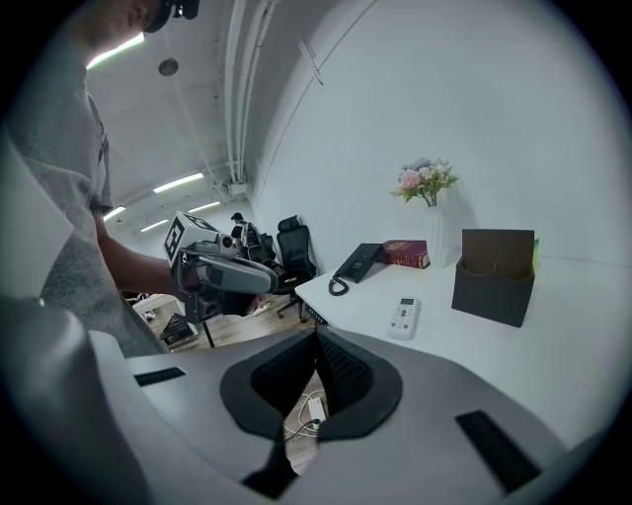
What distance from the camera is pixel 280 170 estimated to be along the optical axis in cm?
189.6

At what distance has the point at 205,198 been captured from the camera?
4.006m

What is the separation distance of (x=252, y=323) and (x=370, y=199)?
1.944 m

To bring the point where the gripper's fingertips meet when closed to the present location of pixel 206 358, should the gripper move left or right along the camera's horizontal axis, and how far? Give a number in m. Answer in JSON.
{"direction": "left", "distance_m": 0.041}

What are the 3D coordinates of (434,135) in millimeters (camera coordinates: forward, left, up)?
(408, -477, 485)

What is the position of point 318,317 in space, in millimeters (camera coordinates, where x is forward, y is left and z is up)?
(439, -6, -189)

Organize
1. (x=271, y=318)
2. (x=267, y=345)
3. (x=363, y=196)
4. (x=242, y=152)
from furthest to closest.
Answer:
1. (x=242, y=152)
2. (x=271, y=318)
3. (x=363, y=196)
4. (x=267, y=345)

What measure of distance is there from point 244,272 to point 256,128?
336.0 cm

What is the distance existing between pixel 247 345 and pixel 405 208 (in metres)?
0.823

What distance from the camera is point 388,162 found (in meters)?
0.648

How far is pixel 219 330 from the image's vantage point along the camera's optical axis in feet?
5.654

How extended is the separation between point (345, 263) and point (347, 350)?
0.554 meters

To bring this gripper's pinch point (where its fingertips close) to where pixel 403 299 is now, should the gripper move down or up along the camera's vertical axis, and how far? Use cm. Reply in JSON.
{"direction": "down", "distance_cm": 5.4}

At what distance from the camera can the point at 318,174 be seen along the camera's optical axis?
1.208 metres

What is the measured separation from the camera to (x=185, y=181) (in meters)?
2.500

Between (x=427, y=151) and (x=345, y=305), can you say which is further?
(x=427, y=151)

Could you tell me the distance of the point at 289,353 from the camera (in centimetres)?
7.2

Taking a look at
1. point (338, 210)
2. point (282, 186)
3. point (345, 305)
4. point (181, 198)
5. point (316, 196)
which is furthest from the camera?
point (181, 198)

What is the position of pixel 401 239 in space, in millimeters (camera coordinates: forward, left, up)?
(753, -465, 91)

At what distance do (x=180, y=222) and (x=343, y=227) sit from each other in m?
1.105

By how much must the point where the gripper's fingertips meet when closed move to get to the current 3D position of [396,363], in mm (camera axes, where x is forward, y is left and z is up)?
(-55, -41, 7)

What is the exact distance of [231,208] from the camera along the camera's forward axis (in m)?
4.557

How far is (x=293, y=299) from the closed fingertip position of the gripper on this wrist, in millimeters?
2003

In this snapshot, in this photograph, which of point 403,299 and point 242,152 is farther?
point 242,152

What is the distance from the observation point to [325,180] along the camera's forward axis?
1.165 m

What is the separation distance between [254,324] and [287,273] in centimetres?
79.5

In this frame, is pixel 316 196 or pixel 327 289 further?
pixel 316 196
